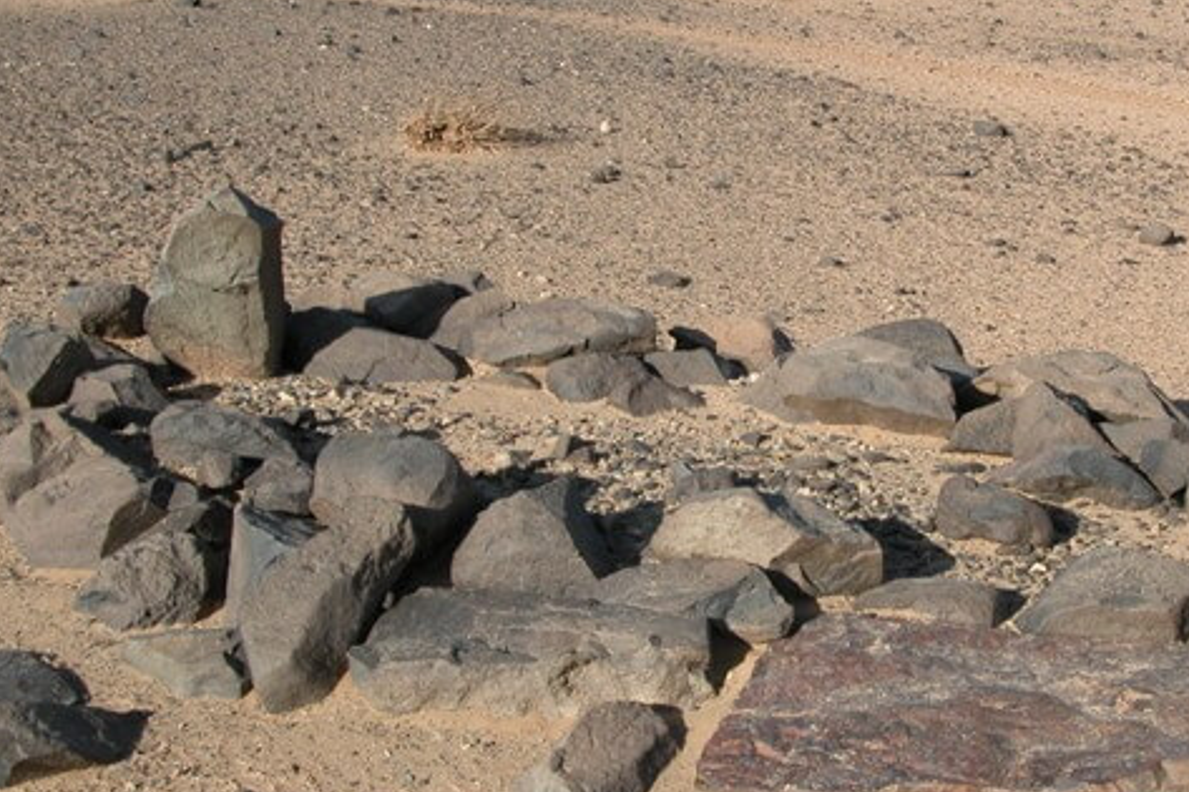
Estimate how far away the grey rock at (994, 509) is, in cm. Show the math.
Edges: (933, 507), (1057, 531)
Real size ~ 34.9 cm
Apparent size = sqrt((1057 - 933)**2 + (531 - 507)**2) = 126 px
Focal length ~ 1990 px
Depth = focal length * real size / apparent size = 1990 * 34.9 / 126 = 551.2 cm
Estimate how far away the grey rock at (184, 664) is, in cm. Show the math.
Edges: (120, 658), (242, 658)
Real size ~ 29.2 cm
Apparent size = 242 - 120 = 122 px
Depth = focal length * real size / apparent size = 1990 * 29.2 / 122 = 476.3 cm
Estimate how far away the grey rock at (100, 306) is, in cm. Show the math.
Edges: (56, 301), (144, 315)
Real size ~ 30.4 cm
Apparent size = sqrt((144 - 56)**2 + (315 - 301)**2) = 89 px
Depth = focal length * real size / apparent size = 1990 * 30.4 / 89 = 679.7 cm
